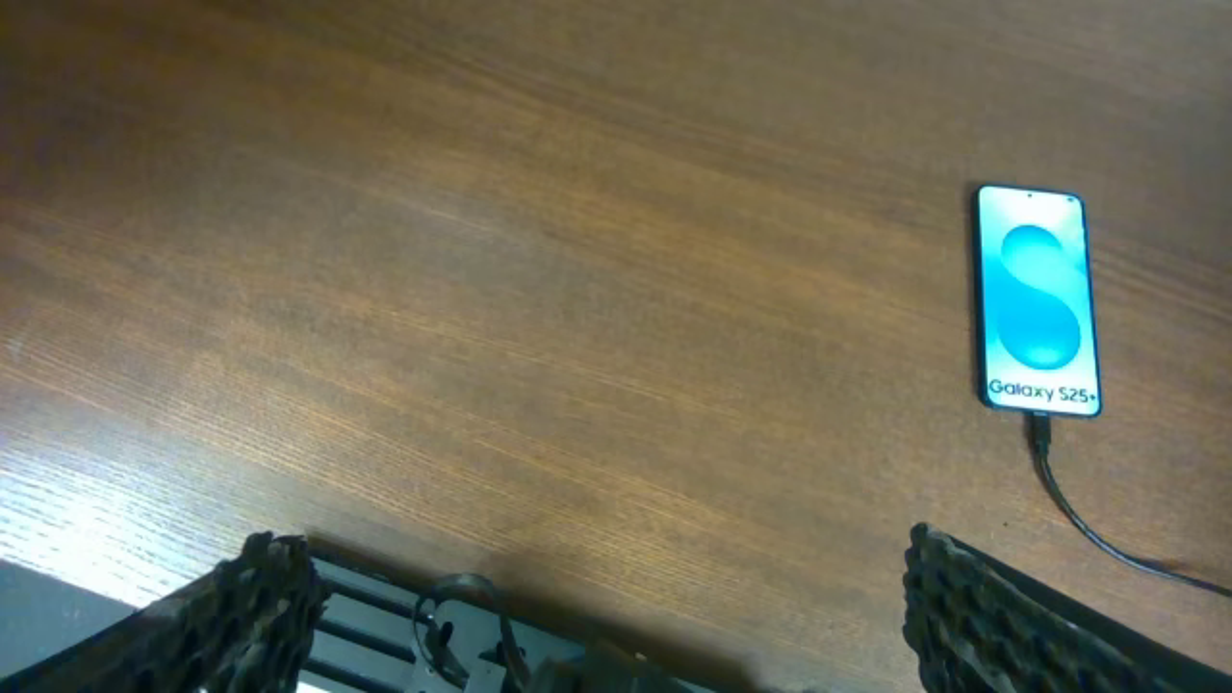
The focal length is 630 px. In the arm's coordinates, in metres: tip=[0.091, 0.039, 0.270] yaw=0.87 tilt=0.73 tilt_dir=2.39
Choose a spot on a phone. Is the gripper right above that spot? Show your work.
Phone: pixel (1032, 258)
Going straight down, the gripper lands at: (590, 532)
Error right in the image ≈ 0.294 m
Error up in the image ≈ 0.182 m
Image right, in the arm's axes = (cos(yaw), sin(yaw)) = (cos(0.87), sin(0.87)) = (0.645, 0.764)
Image up, in the arm's axes = (-sin(yaw), cos(yaw)) = (-0.764, 0.645)
Move = error right × image right + error up × image up = 0.294 × (0.645, 0.764) + 0.182 × (-0.764, 0.645) = (0.051, 0.342) m
New position = tip + move = (0.091, 0.039) + (0.051, 0.342) = (0.142, 0.381) m
Length of the move = √(0.051² + 0.342²) = 0.346 m
Lined up (within 0.02 m)? 0.346 ≥ 0.02, so no
